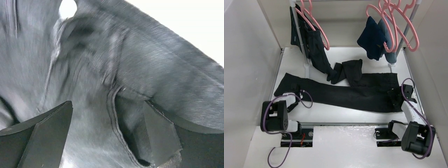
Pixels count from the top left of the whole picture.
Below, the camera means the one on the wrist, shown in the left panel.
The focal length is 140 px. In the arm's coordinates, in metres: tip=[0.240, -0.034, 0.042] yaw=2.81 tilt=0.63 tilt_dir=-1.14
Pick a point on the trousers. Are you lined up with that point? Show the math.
Trousers: at (87, 115)
Where the gripper would land if it went straight down: (109, 101)
Gap right in the image ≈ -0.029 m
Gap up in the image ≈ -0.025 m
Image right, in the arm's axes = (cos(yaw), sin(yaw)) = (cos(2.81), sin(2.81)) = (-0.946, 0.326)
Image up, in the arm's axes = (-sin(yaw), cos(yaw)) = (-0.326, -0.946)
Move = gap right × image right + gap up × image up = -0.029 × (-0.946, 0.326) + (-0.025) × (-0.326, -0.946) = (0.036, 0.014) m
Goal = tip + move = (0.240, -0.034) + (0.036, 0.014) = (0.276, -0.020) m
Length of the move = √(0.036² + 0.014²) = 0.039 m
Lined up (within 0.02 m)? 0.039 ≥ 0.02, so no
